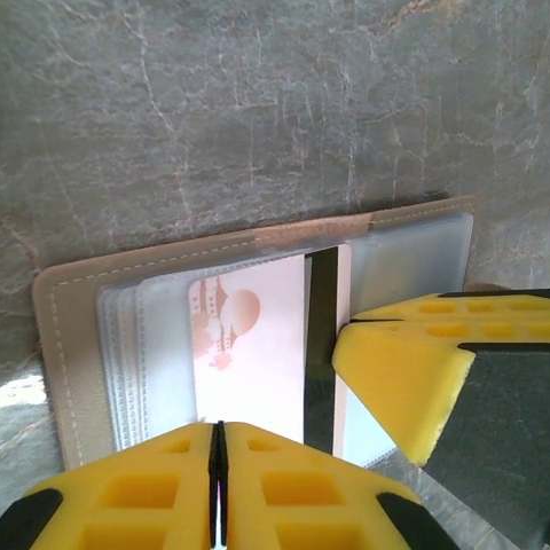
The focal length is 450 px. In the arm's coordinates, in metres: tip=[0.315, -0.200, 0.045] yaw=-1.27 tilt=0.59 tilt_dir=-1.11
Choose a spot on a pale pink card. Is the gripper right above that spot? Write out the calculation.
Pale pink card: at (248, 345)
Spot straight below the gripper: (153, 375)
Error right in the picture: about 0.028 m
Error up in the picture: about 0.001 m
Picture right, in the arm's axes = (cos(yaw), sin(yaw)) = (cos(-1.27), sin(-1.27)) = (0.296, -0.955)
Picture up, in the arm's axes = (-sin(yaw), cos(yaw)) = (0.955, 0.296)
Move = error right * picture right + error up * picture up = 0.028 * (0.296, -0.955) + 0.001 * (0.955, 0.296) = (0.009, -0.026) m
Goal = tip + move = (0.315, -0.200) + (0.009, -0.026) = (0.324, -0.226) m
Distance to move = sqrt(0.009^2 + (-0.026)^2) = 0.028 m
Lined up (within 0.02 m)? 0.028 >= 0.02, so no
